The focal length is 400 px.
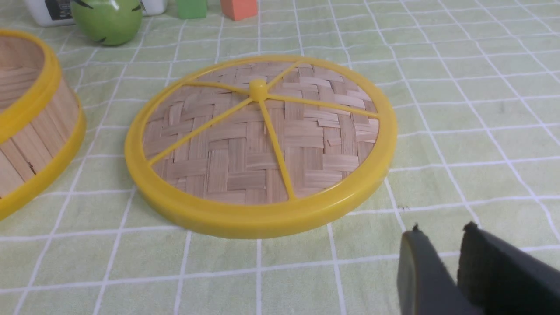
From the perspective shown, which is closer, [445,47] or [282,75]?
[282,75]

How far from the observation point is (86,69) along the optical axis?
1.458ft

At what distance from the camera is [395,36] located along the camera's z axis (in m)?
0.462

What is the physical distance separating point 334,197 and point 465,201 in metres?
0.096

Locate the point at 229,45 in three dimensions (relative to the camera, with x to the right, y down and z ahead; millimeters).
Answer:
(-70, -141, 471)

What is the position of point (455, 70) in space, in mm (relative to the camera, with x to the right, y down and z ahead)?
(169, -95, 403)

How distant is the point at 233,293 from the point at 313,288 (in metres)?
0.049

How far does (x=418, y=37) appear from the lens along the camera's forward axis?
458 millimetres

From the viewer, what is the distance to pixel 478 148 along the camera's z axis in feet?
1.046

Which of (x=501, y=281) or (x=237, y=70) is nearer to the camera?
(x=501, y=281)

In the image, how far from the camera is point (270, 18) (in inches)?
20.38

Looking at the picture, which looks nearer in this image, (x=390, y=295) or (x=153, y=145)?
(x=390, y=295)

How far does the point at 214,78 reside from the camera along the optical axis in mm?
373

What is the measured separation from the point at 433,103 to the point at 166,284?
273 mm

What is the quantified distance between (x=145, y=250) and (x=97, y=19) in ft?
1.010

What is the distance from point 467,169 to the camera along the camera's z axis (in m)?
0.303

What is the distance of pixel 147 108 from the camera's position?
0.355 meters

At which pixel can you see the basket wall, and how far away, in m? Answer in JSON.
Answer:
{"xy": [39, 127], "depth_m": 0.302}
